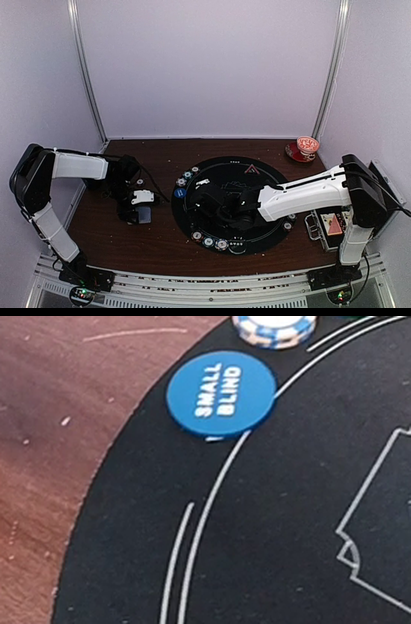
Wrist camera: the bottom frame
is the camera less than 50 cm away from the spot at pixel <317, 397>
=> yes
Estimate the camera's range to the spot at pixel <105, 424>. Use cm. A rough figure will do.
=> 24 cm
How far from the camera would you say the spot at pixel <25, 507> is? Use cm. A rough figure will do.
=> 22 cm
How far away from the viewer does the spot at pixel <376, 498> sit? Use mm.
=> 202 mm
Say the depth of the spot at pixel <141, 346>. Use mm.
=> 261 mm
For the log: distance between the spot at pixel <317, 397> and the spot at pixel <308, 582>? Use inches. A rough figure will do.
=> 3 in
